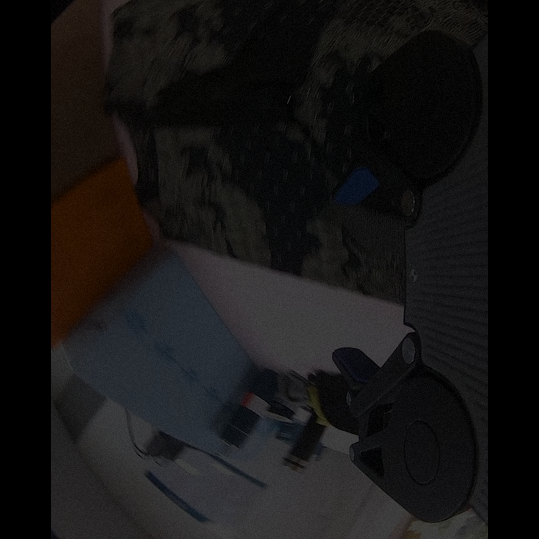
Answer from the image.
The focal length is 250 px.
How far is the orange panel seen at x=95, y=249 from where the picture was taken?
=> 32.3 cm
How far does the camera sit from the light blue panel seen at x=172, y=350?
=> 42.7 cm
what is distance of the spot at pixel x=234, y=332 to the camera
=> 54.8 cm
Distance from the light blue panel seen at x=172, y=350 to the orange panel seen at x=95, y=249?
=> 22.8 cm
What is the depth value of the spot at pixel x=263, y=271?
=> 33.4 cm
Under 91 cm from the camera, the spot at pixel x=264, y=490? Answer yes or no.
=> no
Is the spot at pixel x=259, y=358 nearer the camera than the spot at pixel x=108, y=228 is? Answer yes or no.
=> no
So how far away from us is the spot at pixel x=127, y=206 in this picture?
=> 35.2 cm
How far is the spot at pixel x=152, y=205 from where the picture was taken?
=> 35.6 cm
